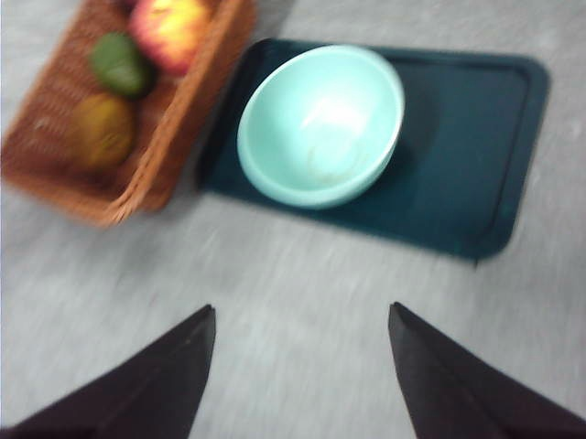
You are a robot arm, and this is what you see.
From the jaws, how far left or right is the black tray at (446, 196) (meters)?

right by 0.106

how far is the hand from the brown wicker basket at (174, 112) at the finger tips
Measure in meters. Leave out the unit.

0.266

Before approaching the teal-green bowl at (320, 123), how far must I move horizontally and vertically to be lined up (meters)?

right by 0.017, up by 0.021

Looking down the gripper's axis, how far ahead of the tips is the black tray (meters)? Leave out the unit.

0.184

The teal-green bowl: how far in front of the fingers, along the direction the hand points (meters)? Leave out the unit.

0.253

